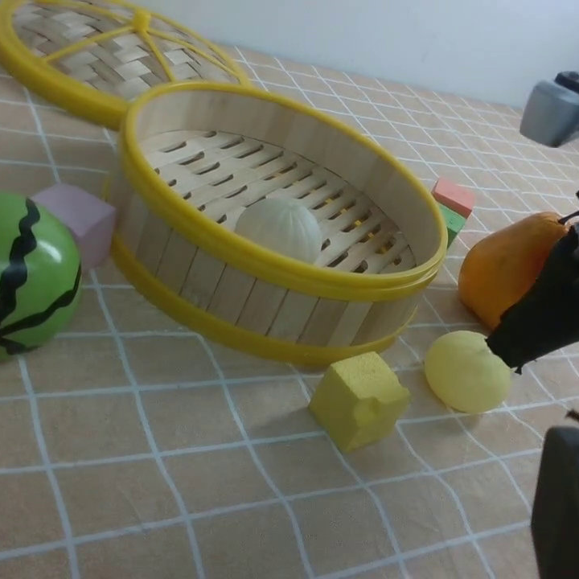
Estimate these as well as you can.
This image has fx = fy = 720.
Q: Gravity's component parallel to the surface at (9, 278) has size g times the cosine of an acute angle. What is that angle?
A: 42°
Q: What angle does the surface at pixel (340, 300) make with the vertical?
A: 2°
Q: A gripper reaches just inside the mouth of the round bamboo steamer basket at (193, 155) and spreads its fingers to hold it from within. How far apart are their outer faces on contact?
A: 215mm
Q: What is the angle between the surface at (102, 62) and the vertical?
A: 66°
